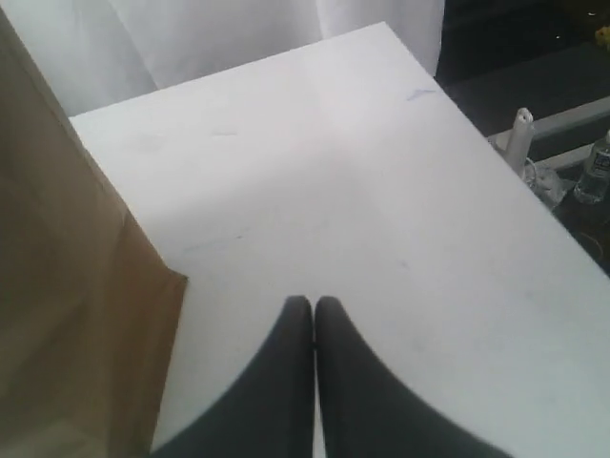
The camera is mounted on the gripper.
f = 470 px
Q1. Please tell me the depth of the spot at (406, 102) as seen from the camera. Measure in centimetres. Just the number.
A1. 48.4

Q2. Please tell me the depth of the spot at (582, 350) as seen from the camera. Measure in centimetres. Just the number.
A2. 30.1

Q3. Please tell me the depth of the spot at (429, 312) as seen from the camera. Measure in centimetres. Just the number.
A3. 33.2

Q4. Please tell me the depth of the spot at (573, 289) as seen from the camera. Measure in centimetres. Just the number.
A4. 32.9

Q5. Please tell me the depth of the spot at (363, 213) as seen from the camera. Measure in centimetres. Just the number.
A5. 39.7

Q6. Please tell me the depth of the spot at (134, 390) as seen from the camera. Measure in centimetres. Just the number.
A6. 30.9

